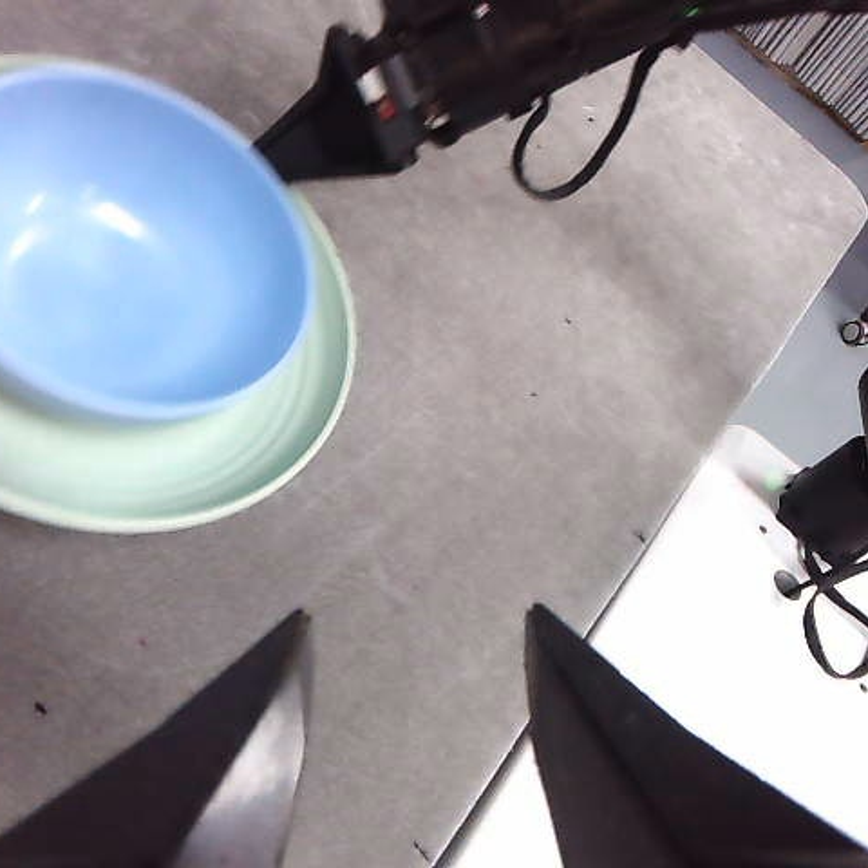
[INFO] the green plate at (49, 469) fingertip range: 25.1 cm.
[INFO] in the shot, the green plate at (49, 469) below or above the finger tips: Above.
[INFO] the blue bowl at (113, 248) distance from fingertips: 30.2 cm.
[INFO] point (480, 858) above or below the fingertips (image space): Below.
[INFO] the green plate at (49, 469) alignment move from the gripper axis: Left 14.8 cm; down 5.5 cm.
